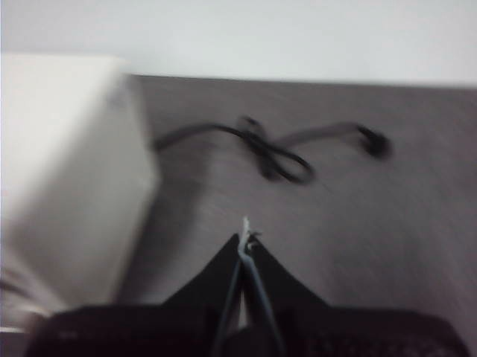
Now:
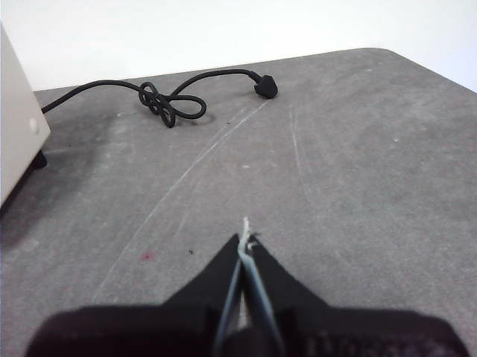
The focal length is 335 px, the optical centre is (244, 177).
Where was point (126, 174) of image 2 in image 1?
hidden
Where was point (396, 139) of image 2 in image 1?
out of view
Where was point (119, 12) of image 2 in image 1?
[232, 10]
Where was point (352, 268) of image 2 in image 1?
out of view
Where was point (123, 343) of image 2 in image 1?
on the gripper
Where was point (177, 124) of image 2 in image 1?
[277, 176]
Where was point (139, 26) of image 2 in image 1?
[250, 28]
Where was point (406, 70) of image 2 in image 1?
out of view
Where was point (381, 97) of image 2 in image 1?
out of view
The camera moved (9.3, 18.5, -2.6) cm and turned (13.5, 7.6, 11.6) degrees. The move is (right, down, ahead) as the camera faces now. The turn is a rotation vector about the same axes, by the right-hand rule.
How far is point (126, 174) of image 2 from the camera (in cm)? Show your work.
Same point in image 1: hidden, so can't triangulate
Depth by eye ~ 39.0 cm
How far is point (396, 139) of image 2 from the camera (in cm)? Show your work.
Same point in image 1: out of view, so can't triangulate
Depth by eye ~ 40.2 cm
